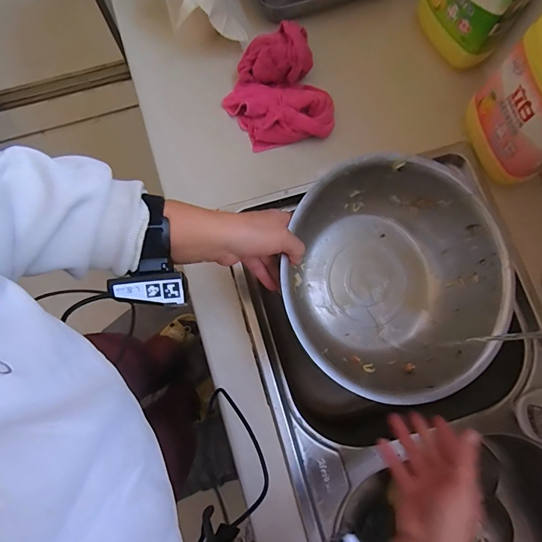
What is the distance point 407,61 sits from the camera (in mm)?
649

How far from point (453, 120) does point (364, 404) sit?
505mm

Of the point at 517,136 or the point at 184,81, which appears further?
the point at 184,81

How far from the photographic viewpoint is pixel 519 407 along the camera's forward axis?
1.650ft

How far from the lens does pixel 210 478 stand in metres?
1.09

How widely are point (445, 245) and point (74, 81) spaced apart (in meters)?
1.40

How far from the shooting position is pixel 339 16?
2.056 ft

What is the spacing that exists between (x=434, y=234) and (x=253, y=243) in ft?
0.97

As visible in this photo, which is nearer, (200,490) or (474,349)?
(474,349)

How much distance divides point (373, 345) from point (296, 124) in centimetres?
33.6

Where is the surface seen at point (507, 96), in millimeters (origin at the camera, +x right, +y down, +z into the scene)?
(299, -221, 481)

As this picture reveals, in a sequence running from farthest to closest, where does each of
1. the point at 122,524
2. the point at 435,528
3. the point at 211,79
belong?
the point at 211,79 → the point at 435,528 → the point at 122,524

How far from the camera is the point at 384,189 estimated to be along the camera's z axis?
0.51 meters

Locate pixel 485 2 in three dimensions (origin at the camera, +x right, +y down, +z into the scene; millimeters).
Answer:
(284, -355, 502)

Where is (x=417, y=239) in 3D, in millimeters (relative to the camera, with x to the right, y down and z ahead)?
(212, -46, 548)

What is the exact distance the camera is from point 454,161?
564mm

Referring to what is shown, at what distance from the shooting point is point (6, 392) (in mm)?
188

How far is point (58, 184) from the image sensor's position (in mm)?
295

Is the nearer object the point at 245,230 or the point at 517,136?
the point at 245,230

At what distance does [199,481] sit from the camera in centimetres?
109.3

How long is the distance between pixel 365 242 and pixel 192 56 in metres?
0.42

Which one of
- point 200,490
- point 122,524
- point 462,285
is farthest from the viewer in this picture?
point 200,490

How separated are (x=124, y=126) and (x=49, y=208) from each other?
4.034ft
